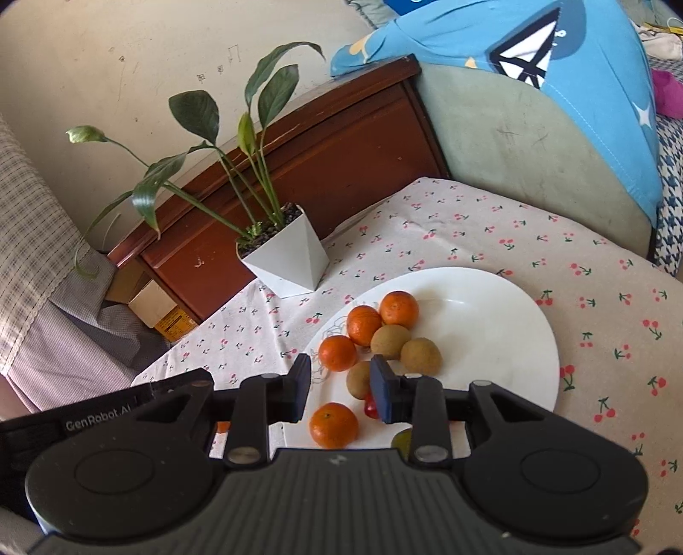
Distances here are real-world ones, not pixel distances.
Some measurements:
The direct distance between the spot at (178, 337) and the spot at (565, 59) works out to seventy-four centimetres.
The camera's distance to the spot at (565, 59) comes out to fifteen centimetres.
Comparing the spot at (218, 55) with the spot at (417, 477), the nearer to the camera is the spot at (417, 477).
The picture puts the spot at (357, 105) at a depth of thirty-seven centimetres.
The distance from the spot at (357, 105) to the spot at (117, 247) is thirty-seven centimetres.
